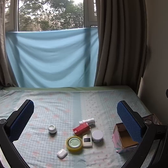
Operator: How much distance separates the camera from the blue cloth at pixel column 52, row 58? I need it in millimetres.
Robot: It's 1109 millimetres away.
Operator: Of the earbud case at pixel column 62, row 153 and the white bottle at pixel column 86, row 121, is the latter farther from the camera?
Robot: Yes
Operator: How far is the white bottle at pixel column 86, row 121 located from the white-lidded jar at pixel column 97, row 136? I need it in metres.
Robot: Roughly 0.138 metres in a straight line.
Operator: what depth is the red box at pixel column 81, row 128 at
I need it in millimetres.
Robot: I'd estimate 576 millimetres.
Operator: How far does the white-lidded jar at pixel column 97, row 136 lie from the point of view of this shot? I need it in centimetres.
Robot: Around 53.0 centimetres.
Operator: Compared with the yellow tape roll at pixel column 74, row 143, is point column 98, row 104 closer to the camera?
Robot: No
